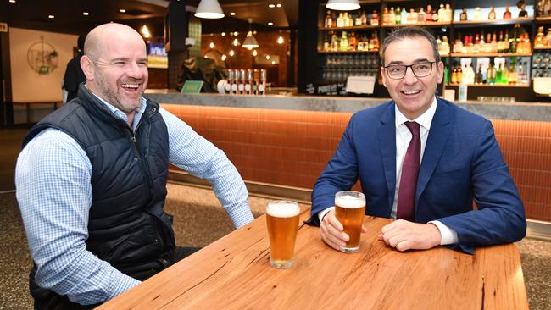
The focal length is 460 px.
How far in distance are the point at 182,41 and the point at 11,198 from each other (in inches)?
194

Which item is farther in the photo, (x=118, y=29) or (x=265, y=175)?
(x=265, y=175)

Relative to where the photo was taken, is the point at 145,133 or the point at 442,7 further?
the point at 442,7

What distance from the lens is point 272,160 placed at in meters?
4.96

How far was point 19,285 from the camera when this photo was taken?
9.17ft

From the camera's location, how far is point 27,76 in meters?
13.6

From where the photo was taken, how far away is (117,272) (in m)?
1.37

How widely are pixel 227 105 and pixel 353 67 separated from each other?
307 centimetres

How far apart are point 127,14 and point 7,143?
13.2ft

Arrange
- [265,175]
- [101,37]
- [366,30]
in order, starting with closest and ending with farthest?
[101,37], [265,175], [366,30]

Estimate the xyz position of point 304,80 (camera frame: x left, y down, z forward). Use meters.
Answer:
(-0.49, -1.25, 7.82)

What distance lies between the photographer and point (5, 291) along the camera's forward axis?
2.70 meters

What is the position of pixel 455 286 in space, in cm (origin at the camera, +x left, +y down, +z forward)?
(-40, 30, 104)

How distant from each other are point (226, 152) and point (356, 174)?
136 inches

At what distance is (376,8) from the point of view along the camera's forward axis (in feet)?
22.7

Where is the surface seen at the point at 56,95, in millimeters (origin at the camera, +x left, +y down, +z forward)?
(6858, -1870, 14492)

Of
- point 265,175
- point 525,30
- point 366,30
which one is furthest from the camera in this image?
point 366,30

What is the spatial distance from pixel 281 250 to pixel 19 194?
810 mm

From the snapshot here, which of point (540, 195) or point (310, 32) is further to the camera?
point (310, 32)

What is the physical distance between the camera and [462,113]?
172 cm

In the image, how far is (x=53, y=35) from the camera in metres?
14.3

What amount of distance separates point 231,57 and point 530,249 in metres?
12.1

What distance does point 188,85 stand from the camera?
18.1 ft
